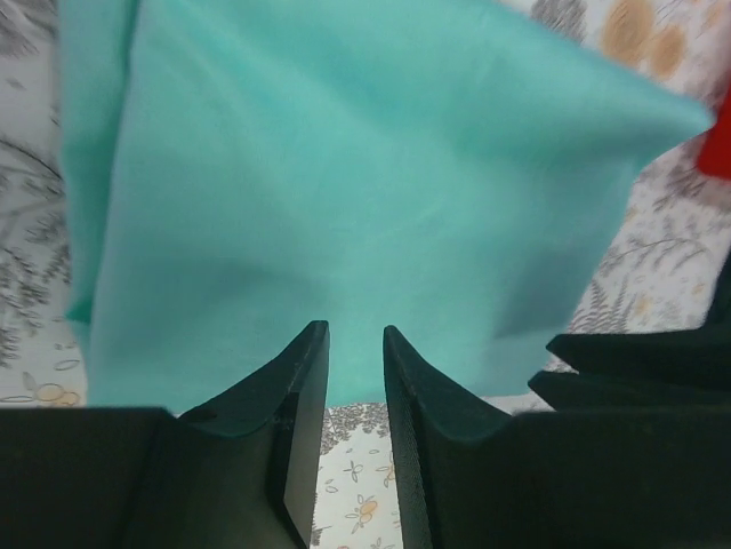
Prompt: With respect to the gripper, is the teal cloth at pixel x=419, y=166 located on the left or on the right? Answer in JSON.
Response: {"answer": "right"}

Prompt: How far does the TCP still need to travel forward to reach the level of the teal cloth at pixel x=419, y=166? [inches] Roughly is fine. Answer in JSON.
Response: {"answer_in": 4}

